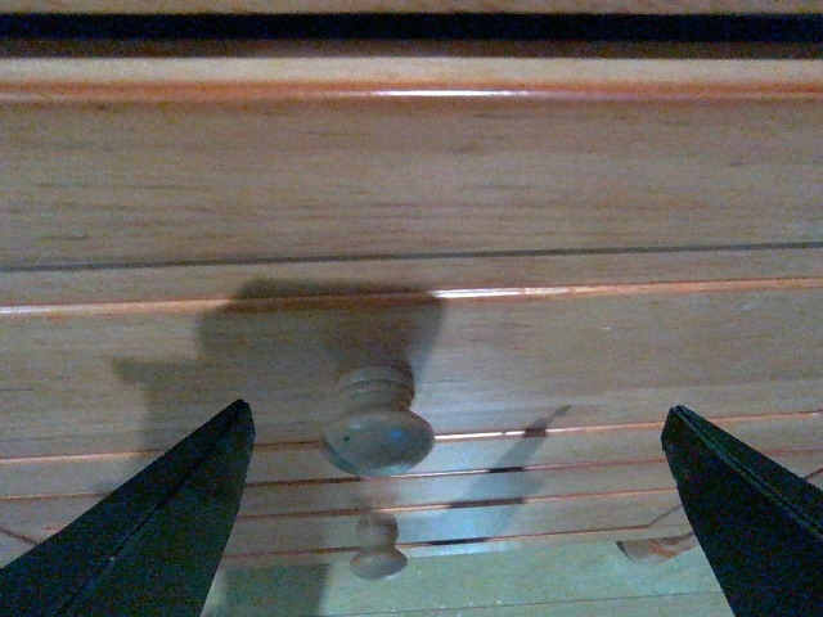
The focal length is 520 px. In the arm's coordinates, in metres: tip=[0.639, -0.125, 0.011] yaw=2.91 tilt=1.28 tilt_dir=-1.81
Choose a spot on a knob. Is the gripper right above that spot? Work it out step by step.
Knob: at (378, 426)
Going straight down, the gripper lands at: (454, 432)
Error right in the picture ≈ -0.015 m
Error up in the picture ≈ -0.002 m
Picture right, in the arm's axes = (cos(yaw), sin(yaw)) = (cos(2.91), sin(2.91)) = (-0.973, 0.230)
Picture up, in the arm's axes = (-sin(yaw), cos(yaw)) = (-0.230, -0.973)
Move = error right × picture right + error up × picture up = -0.015 × (-0.973, 0.230) + (-0.002) × (-0.230, -0.973) = (0.015, -0.002) m
New position = tip + move = (0.639, -0.125) + (0.015, -0.002) = (0.654, -0.127) m
Distance to move = √(0.015² + (-0.002)²) = 0.015 m
Lined up (within 0.02 m)? 0.015 < 0.02, so yes
